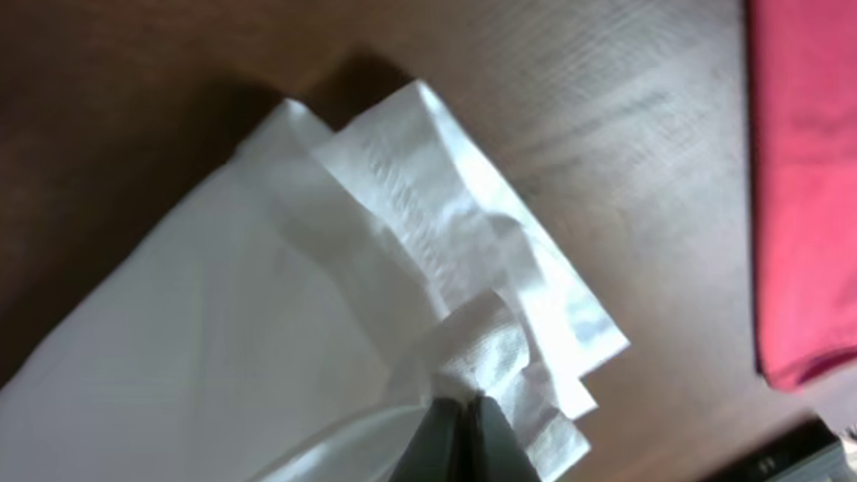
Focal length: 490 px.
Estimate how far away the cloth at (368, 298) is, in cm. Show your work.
True size ≈ 17.5 cm
Edge pixels: (41, 345), (572, 270)
Size in pixels = √((572 - 41)² + (345 - 270)²) = 536 px
Depth = focal length · true size / size in pixels = 490 · 17.5 / 536 = 16.0 cm
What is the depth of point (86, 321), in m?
0.144
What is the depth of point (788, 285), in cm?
22.7
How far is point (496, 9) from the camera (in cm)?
12.5
